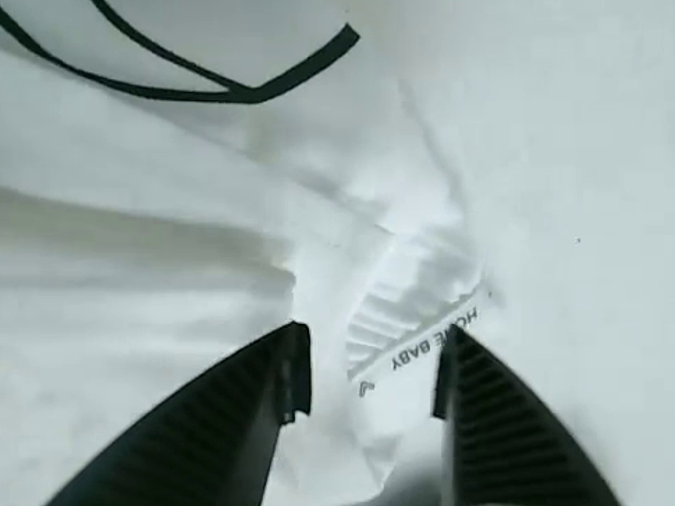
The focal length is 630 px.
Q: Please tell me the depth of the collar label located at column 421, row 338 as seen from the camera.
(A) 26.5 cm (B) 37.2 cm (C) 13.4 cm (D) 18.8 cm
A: (D)
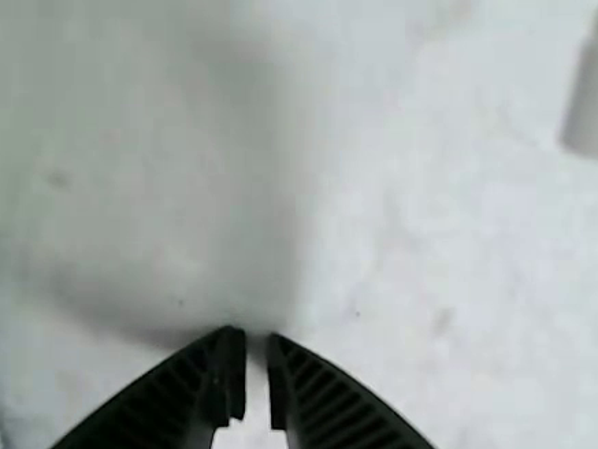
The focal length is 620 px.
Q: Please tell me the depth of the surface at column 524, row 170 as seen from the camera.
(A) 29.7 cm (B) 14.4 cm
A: (B)
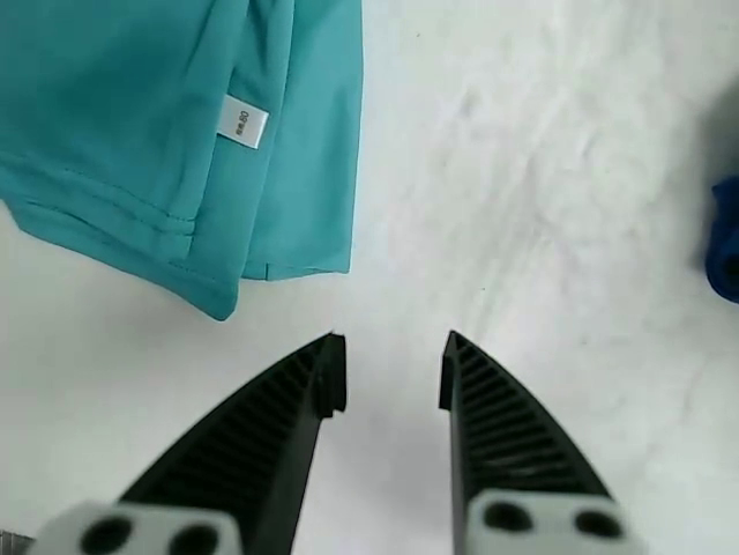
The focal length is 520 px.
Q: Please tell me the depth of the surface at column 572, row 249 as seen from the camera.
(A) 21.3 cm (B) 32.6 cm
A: (A)
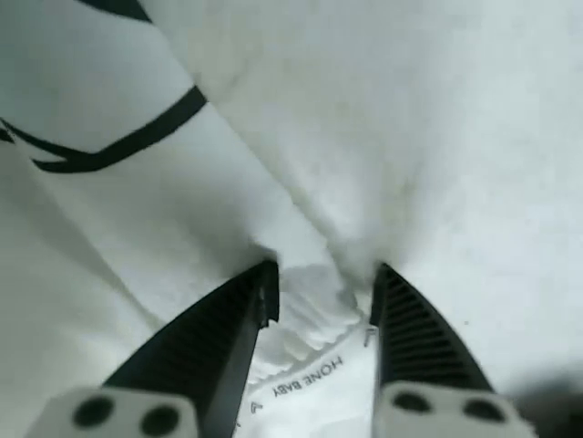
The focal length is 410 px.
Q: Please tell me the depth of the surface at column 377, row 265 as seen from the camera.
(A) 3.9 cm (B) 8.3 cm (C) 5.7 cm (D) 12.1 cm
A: (D)
